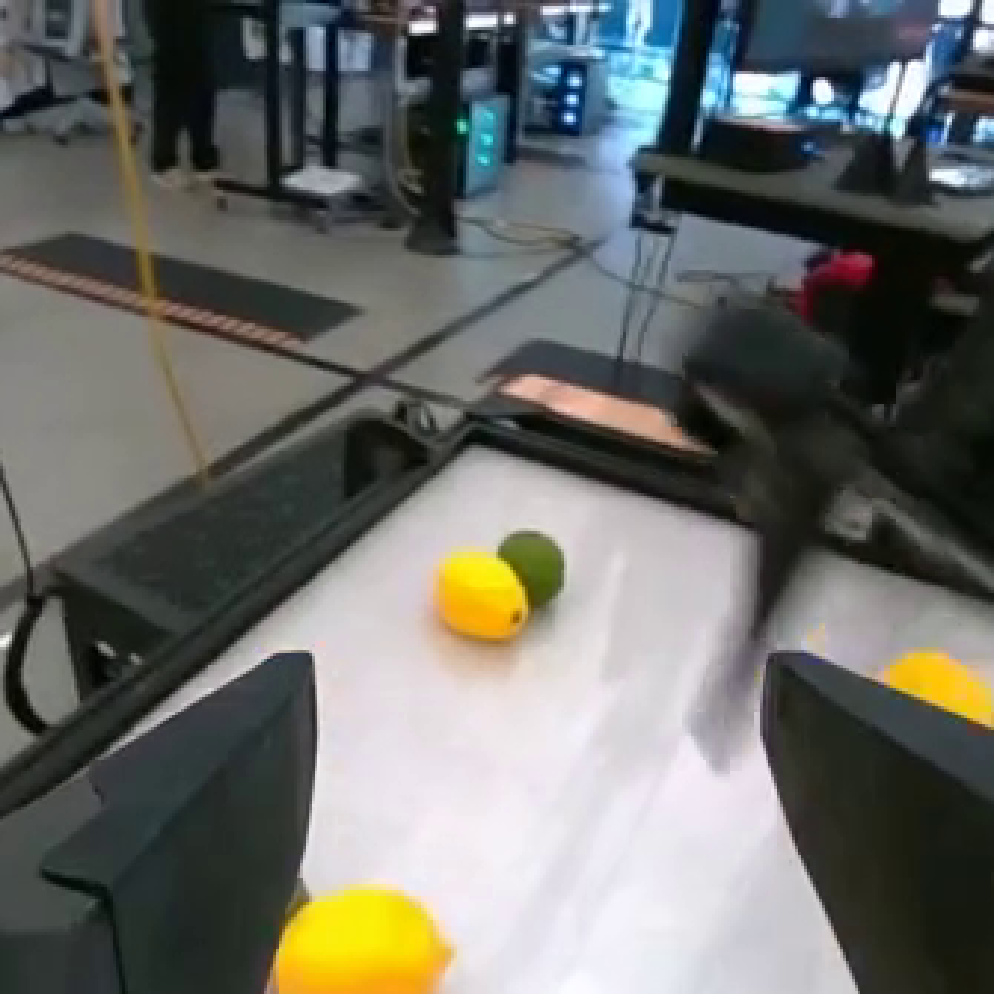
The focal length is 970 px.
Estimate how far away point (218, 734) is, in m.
0.08
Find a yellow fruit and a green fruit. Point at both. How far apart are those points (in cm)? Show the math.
Yellow fruit: at (482, 588), depth ≈ 59.5 cm
Green fruit: at (526, 550), depth ≈ 63.0 cm
Gap in the image plane ≈ 3.8 cm
Depth gap = 63.0 - 59.5 = 3.5 cm
Distance = √(gap in the image plane² + depth gap²) = √(3.8² + 3.5²) = 5.2 cm
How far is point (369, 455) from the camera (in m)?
0.79
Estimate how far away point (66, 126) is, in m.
5.32
